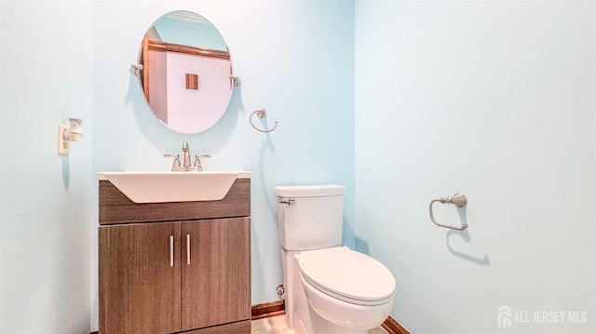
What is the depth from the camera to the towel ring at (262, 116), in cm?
150.0
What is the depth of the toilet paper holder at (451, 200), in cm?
102.7
